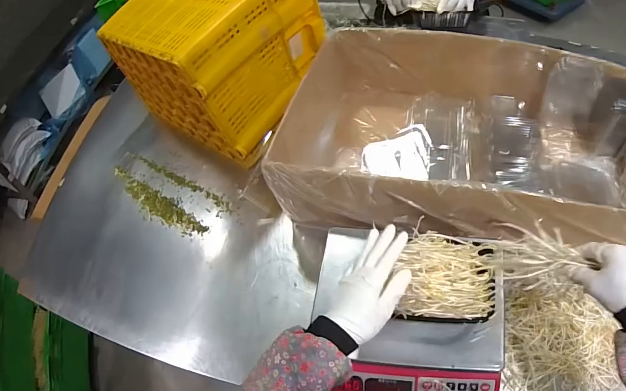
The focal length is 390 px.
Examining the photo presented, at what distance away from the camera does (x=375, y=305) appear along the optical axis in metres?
0.448

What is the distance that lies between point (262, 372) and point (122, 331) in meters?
0.568

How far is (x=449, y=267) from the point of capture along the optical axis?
48.6cm

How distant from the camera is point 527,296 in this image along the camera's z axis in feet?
1.918

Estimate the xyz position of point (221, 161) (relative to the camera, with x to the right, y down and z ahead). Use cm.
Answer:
(-24.2, -8.7, 97.7)

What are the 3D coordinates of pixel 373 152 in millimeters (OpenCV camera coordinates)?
(130, -92, 824)

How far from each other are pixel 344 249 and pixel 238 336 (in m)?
0.286

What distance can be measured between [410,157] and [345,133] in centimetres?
19.3

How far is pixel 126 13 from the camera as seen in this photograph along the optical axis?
0.860 meters

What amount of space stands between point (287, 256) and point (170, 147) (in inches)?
21.23

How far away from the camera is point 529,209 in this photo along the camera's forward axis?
50.8cm

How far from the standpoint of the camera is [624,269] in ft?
1.019

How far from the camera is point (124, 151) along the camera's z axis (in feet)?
3.581

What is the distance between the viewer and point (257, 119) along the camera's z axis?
2.768 feet

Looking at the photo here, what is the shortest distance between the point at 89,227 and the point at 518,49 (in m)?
1.196

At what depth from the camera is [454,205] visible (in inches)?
22.08

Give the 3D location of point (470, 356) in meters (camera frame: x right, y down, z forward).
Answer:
(0.217, 0.233, 0.484)
